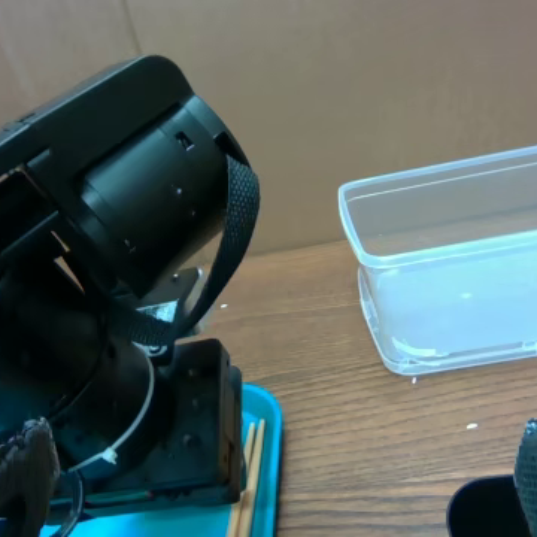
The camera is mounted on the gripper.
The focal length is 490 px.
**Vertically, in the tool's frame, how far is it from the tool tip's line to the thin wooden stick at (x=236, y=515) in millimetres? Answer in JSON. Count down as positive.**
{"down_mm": 182}

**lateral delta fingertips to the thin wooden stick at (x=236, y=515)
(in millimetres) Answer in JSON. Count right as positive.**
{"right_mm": -29}

